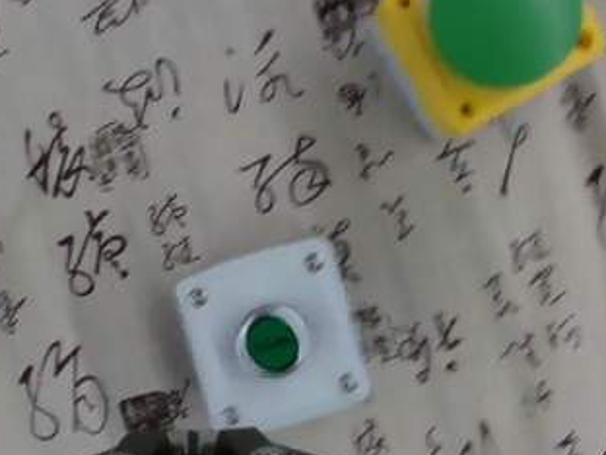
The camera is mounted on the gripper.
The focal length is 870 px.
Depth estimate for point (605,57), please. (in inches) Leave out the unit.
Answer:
17.6
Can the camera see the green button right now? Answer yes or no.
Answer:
yes
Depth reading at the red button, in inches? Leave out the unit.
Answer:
red button not visible
